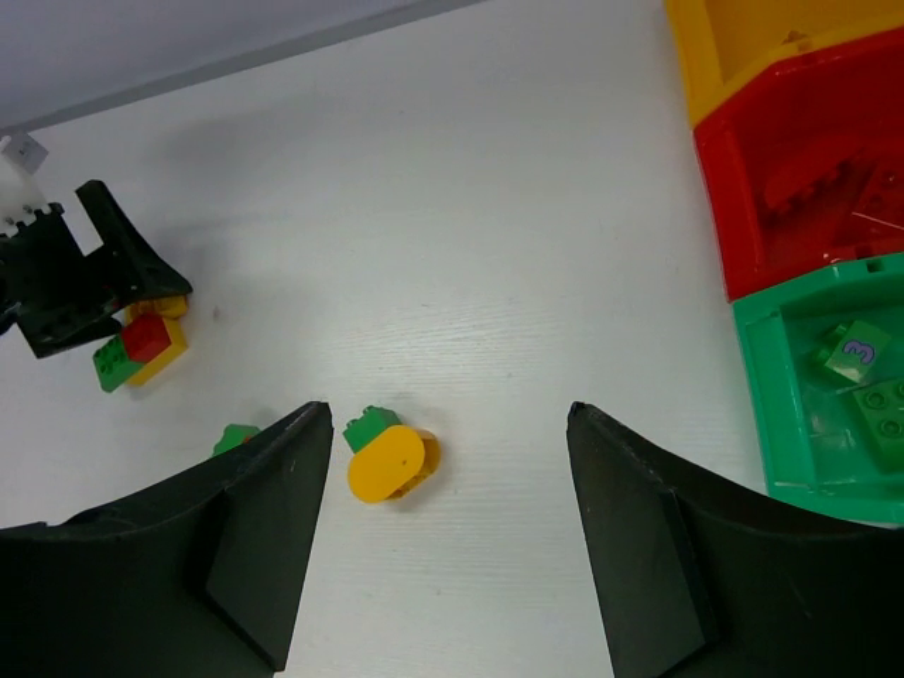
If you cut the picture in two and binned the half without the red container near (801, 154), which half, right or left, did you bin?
left
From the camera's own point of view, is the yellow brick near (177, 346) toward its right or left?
left
